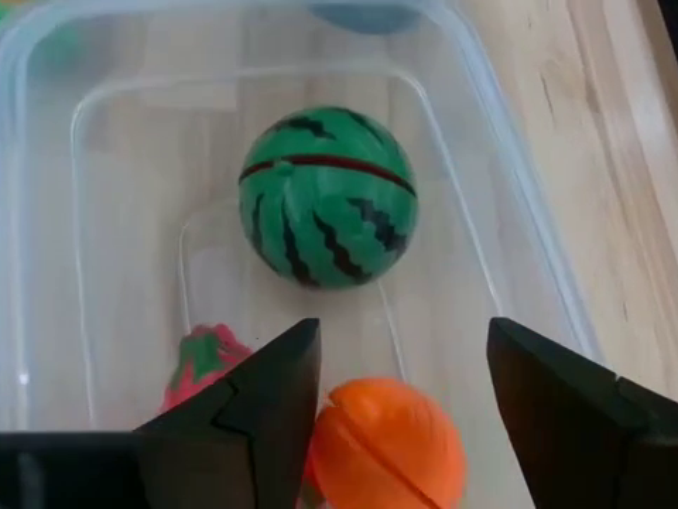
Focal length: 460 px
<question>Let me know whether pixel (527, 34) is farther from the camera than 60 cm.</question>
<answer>No</answer>
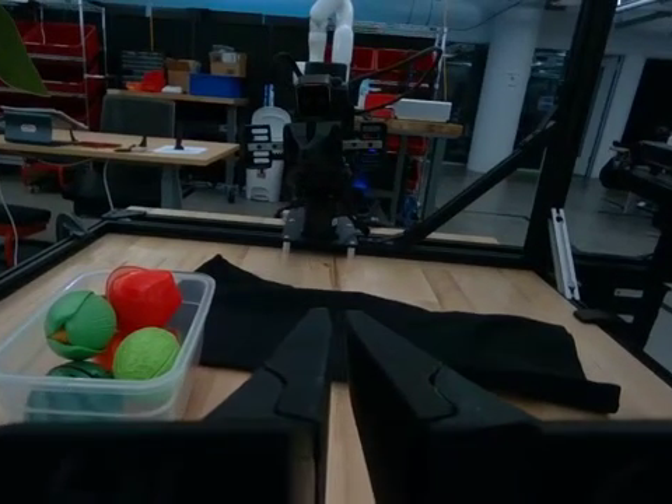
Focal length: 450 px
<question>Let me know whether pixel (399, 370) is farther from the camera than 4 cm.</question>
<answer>Yes</answer>
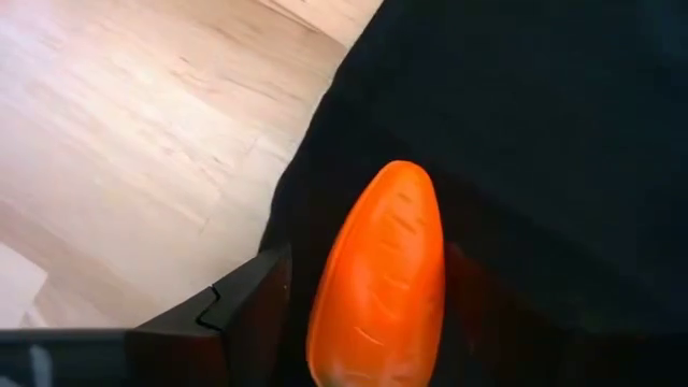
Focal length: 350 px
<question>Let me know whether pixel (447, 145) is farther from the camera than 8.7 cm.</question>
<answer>Yes</answer>
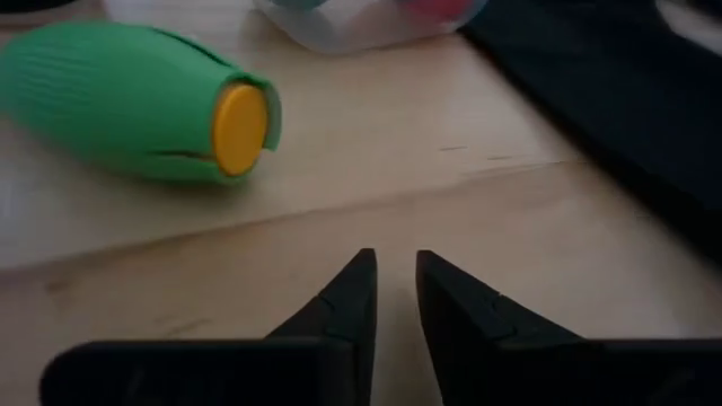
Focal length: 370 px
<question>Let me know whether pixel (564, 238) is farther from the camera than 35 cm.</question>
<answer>No</answer>
